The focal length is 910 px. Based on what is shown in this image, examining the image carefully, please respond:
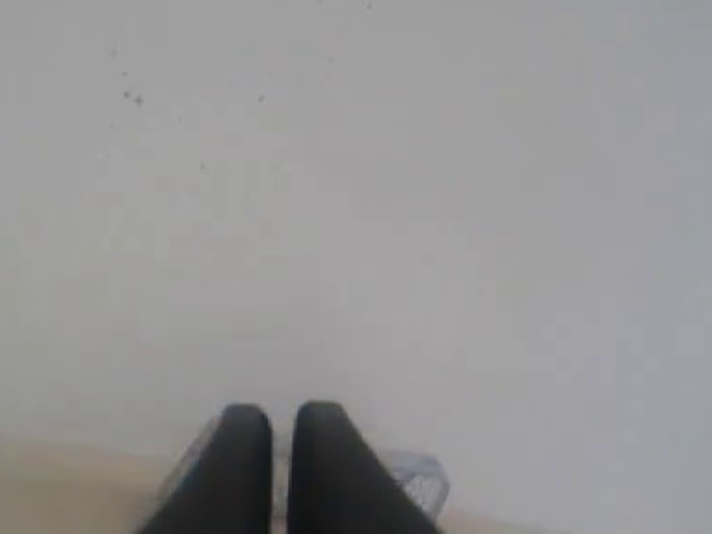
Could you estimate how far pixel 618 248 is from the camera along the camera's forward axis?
80.6 centimetres

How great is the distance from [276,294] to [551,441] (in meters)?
0.32

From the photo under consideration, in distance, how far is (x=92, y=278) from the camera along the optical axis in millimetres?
716

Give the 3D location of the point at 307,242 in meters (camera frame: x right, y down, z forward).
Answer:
(-0.040, -0.020, 0.748)

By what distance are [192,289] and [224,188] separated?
0.09 meters

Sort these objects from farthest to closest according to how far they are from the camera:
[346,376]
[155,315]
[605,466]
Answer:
[605,466] → [346,376] → [155,315]

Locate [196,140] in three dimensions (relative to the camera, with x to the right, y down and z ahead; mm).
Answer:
(-122, -96, 689)

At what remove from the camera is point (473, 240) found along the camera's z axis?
2.556 feet

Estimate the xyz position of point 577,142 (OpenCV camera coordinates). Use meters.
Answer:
(0.177, -0.100, 0.756)

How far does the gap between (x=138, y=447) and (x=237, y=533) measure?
75.0 centimetres

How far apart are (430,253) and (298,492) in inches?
26.58

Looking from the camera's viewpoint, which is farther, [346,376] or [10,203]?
[346,376]

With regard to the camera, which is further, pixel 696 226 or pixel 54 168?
pixel 696 226

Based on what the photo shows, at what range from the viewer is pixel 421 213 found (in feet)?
2.49

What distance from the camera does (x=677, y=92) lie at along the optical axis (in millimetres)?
748

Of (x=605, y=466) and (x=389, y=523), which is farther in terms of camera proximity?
(x=605, y=466)

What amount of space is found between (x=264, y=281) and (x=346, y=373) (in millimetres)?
122

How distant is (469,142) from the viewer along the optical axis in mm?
739

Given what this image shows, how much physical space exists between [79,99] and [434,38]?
0.880 feet

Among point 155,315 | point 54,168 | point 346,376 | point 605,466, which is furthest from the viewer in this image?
point 605,466

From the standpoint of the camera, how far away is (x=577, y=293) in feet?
2.69

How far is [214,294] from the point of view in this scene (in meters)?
0.75

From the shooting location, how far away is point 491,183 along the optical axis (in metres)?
0.76
